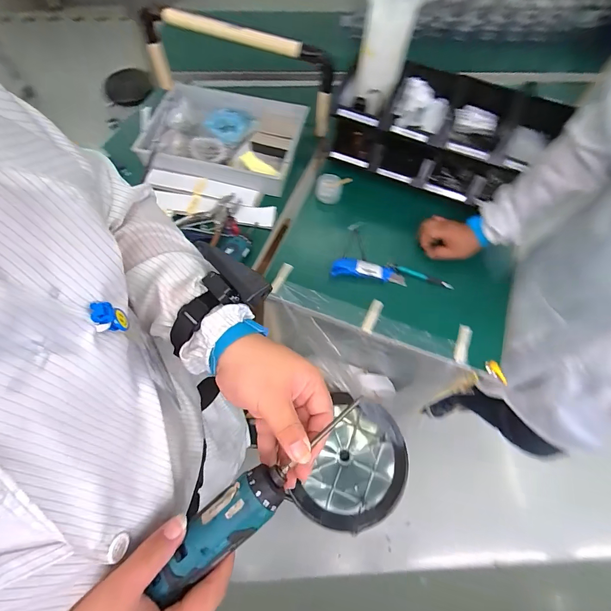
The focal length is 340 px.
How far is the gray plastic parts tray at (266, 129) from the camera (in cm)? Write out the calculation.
Edges: (173, 90), (305, 123)
Actual size ~ 32.4 cm
Apparent size = sqrt((305 - 173)**2 + (123 - 90)**2) = 136 px
Distance = focal length * actual size / apparent size = 340 * 32.4 / 136 = 81.0 cm
